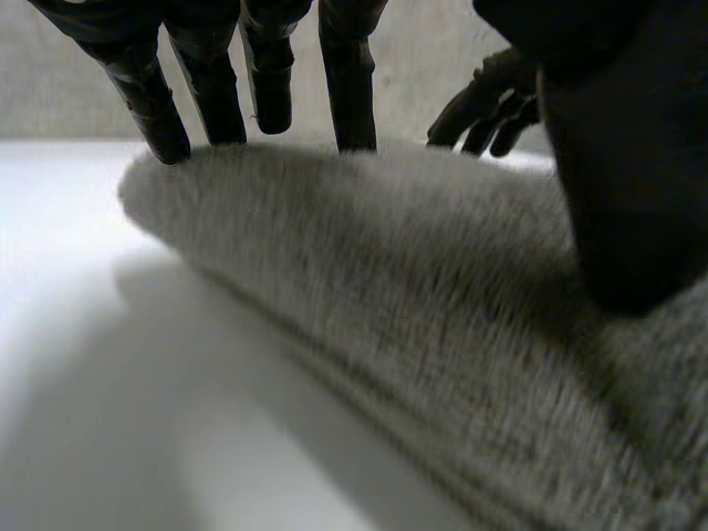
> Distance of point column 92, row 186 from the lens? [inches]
16.6 in
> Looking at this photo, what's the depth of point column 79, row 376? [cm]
20.1 cm
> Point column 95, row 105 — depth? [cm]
56.6 cm
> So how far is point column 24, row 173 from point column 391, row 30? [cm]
60.2 cm
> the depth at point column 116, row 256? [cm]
30.3 cm
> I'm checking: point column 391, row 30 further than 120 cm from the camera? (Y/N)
N
